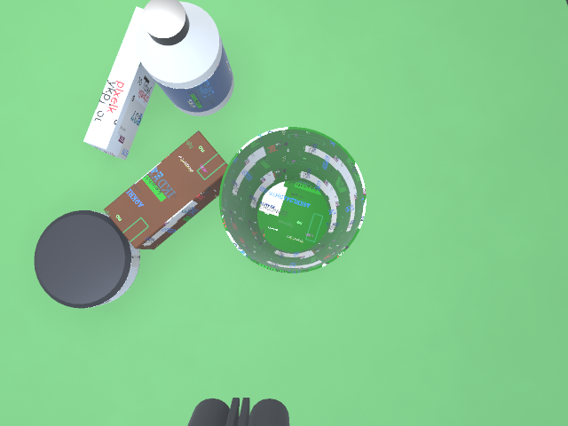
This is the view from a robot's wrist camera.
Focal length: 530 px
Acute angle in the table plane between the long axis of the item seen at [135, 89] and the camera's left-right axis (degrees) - 70°
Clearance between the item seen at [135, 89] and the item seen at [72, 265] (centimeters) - 5.3 centimeters
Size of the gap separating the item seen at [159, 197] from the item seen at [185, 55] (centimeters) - 2.8 centimeters
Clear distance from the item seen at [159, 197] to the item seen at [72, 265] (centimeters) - 0.4 centimeters
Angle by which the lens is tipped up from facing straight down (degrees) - 5°
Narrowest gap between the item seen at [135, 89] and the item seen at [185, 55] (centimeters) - 0.8 centimeters
